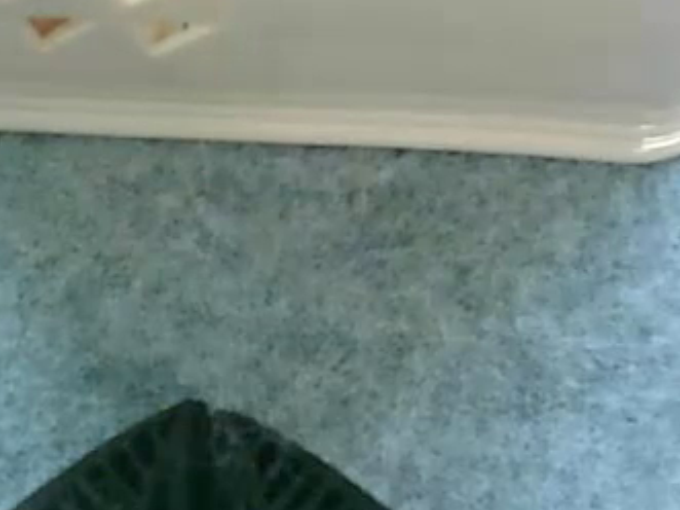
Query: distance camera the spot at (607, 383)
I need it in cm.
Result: ~14.2 centimetres.
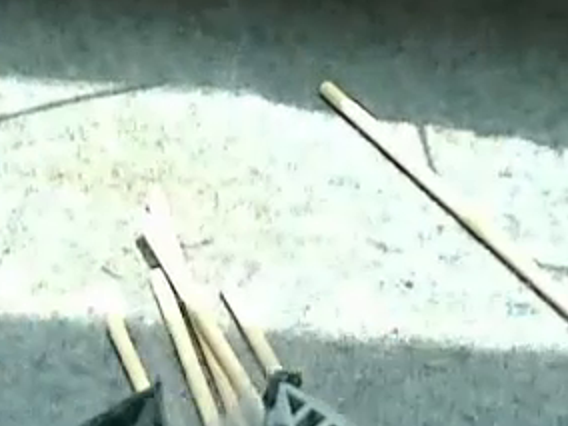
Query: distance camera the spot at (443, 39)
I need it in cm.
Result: ~39.5 centimetres.
